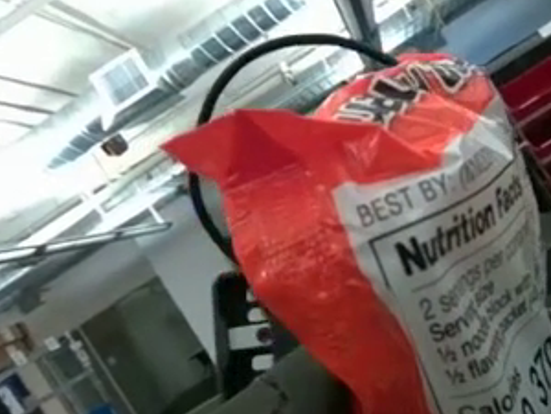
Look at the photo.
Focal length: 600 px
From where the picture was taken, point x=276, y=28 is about 408.6cm away.
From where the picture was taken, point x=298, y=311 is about 6.9cm away.
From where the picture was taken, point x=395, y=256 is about 6.4cm away.
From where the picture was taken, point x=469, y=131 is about 7.3cm away.
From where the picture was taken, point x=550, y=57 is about 394.0cm away.
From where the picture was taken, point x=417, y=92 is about 8.0cm away.
